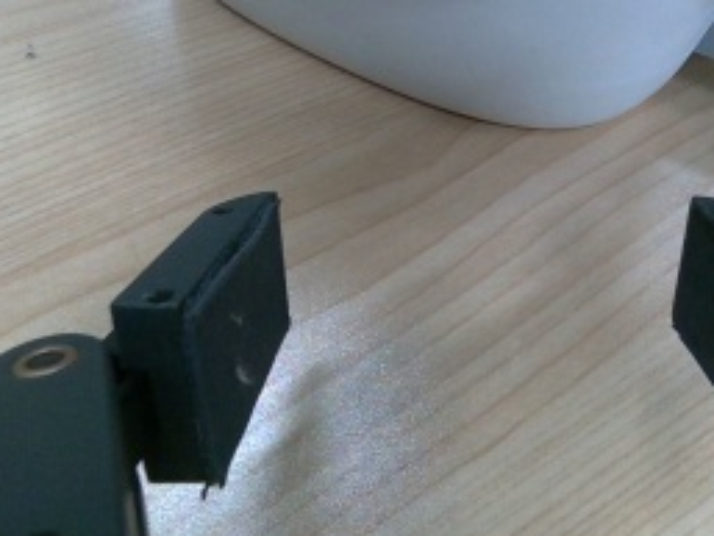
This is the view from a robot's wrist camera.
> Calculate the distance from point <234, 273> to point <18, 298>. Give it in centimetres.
8.1 centimetres.
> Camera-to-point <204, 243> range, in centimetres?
8.8 centimetres.
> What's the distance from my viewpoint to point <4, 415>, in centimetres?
6.7 centimetres.
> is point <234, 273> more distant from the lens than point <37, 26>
No.
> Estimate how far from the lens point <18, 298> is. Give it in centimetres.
14.3 centimetres.
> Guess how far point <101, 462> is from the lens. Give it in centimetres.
5.9 centimetres.
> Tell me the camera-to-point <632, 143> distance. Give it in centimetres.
16.1 centimetres.
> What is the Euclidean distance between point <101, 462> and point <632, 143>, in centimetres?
15.3 centimetres.
